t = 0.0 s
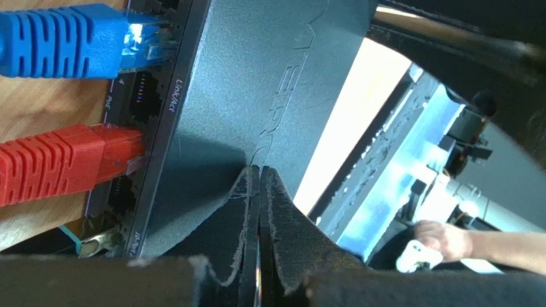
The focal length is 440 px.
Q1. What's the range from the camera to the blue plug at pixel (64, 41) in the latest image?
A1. 7.7 cm.

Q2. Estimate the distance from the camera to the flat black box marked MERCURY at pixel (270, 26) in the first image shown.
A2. 11.7 cm.

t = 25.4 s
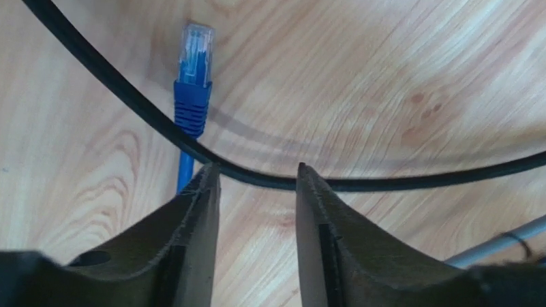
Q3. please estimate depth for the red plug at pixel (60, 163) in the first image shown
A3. 9.2 cm.

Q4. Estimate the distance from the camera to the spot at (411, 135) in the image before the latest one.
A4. 54.1 cm.

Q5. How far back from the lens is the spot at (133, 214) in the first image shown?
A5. 11.8 cm.

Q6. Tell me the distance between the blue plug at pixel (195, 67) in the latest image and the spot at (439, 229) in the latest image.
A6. 16.7 cm.

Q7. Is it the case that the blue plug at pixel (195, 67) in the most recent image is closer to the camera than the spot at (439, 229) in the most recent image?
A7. Yes.

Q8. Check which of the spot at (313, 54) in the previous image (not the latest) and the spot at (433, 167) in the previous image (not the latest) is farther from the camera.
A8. The spot at (433, 167) in the previous image (not the latest).

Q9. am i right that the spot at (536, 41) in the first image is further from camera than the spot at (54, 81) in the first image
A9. Yes.

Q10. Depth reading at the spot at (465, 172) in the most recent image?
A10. 21.9 cm.

